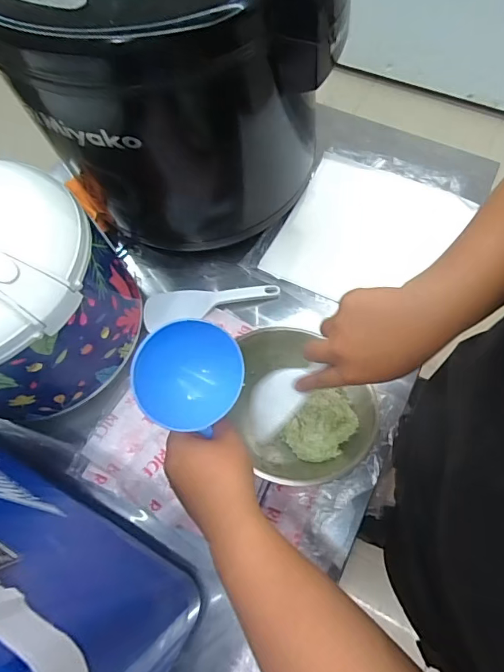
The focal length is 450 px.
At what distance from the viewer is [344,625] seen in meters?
0.332

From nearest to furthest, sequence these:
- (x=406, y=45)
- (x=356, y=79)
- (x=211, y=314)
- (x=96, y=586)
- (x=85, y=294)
(x=96, y=586), (x=85, y=294), (x=211, y=314), (x=406, y=45), (x=356, y=79)

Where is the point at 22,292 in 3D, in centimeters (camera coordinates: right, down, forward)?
(-20.2, -4.2, 43.0)

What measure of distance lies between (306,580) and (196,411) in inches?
6.27

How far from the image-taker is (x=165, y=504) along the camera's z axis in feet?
1.801

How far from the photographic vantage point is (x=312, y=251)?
2.234ft

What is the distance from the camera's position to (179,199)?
65.2 cm

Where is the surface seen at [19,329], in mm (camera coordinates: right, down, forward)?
(-208, -9, 441)

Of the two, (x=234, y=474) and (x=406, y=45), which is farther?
(x=406, y=45)

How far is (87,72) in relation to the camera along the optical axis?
1.305 feet

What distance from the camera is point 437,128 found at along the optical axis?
6.118 feet

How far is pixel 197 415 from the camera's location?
16.41 inches

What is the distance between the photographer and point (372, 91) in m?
1.942

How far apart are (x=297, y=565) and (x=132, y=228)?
0.494 meters

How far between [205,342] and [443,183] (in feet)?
1.659

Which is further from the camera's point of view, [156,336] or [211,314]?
[211,314]

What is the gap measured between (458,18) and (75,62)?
1749 millimetres

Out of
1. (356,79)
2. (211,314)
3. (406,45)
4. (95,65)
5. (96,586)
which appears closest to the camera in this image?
(96,586)

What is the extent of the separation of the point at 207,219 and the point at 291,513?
42.6cm

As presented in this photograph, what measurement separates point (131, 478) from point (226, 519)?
9.09 inches

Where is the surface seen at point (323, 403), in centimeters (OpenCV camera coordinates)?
(8.8, 7.8, 53.7)

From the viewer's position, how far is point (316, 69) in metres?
0.442

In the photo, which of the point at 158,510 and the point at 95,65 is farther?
the point at 158,510
